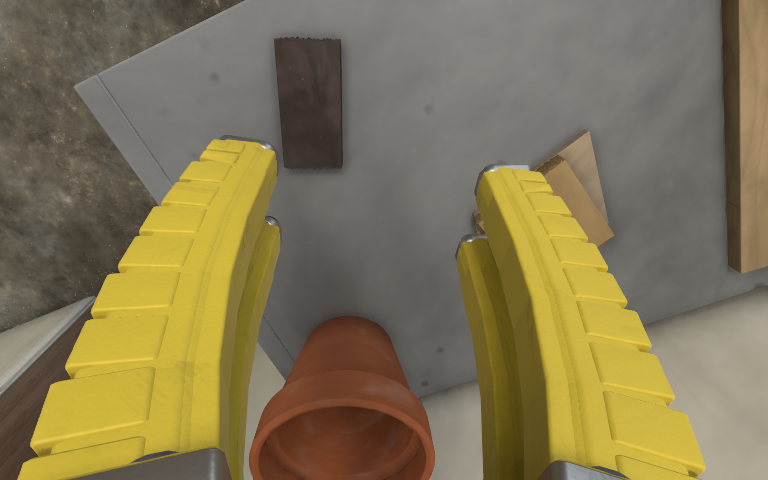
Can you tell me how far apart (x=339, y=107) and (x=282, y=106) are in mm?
46

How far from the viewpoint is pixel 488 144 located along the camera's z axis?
36.5 cm

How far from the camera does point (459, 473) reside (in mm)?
412

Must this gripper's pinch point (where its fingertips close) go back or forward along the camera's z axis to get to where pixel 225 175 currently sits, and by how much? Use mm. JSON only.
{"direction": "back", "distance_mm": 35}

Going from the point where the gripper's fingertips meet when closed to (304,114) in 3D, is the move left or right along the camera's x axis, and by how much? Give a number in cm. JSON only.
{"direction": "left", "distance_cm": 6.2}

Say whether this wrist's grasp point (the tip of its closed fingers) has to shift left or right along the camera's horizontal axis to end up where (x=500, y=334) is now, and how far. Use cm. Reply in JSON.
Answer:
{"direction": "right", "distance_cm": 3.7}

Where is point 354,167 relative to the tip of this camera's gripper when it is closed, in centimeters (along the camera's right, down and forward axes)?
(-2.4, -5.6, 22.4)

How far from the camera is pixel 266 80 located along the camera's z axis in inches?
13.16

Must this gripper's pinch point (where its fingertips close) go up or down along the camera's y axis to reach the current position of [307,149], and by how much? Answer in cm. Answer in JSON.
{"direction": "up", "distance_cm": 6.7}

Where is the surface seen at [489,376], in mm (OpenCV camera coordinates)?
(29, 37, 111)

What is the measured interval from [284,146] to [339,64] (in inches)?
3.17

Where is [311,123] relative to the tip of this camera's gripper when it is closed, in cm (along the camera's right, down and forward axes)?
(-5.7, -8.7, 19.1)

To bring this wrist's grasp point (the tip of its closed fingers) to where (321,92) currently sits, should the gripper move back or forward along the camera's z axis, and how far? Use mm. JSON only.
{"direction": "forward", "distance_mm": 180}

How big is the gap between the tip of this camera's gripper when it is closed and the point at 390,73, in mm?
228

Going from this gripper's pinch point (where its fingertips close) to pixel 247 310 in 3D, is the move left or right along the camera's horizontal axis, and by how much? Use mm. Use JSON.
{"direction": "left", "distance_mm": 35}

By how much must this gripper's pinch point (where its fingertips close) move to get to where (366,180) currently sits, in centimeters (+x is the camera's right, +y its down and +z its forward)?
(-1.3, -4.5, 23.0)

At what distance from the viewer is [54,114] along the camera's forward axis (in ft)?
3.898

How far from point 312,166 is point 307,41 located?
9.7 centimetres

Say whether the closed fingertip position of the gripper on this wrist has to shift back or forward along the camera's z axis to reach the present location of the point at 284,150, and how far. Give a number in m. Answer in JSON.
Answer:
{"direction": "forward", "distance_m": 0.200}

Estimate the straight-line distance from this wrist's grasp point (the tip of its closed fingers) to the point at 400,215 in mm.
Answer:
248
